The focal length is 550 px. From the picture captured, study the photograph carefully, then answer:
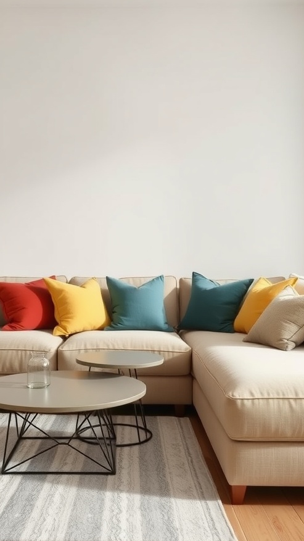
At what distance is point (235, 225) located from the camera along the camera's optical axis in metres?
4.57

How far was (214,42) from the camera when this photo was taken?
180 inches

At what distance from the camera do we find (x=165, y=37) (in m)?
4.57

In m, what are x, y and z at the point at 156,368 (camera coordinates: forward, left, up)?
(3.41, -0.03, -0.61)

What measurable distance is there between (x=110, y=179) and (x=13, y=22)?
4.98ft

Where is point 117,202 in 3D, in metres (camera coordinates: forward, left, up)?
(4.54, 0.29, 0.57)

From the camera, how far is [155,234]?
4558 mm

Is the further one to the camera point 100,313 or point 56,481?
point 100,313

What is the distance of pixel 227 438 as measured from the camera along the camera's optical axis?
2.25 m

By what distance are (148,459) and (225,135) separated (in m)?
2.87

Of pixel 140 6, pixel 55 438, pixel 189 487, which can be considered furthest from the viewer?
pixel 140 6

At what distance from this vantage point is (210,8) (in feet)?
14.9

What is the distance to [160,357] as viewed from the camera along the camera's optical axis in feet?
10.0

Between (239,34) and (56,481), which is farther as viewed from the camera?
(239,34)

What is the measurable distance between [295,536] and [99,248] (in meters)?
2.99

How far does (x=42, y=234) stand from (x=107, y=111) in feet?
3.77

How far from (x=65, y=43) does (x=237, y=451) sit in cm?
369

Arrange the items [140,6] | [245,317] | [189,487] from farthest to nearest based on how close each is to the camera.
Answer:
[140,6]
[245,317]
[189,487]

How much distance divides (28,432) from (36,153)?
2403 mm

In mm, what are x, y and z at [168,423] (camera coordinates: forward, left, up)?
(3324, -102, -935)

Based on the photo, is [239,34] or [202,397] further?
[239,34]

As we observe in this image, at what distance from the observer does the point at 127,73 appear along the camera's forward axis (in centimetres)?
457

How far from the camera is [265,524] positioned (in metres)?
2.05
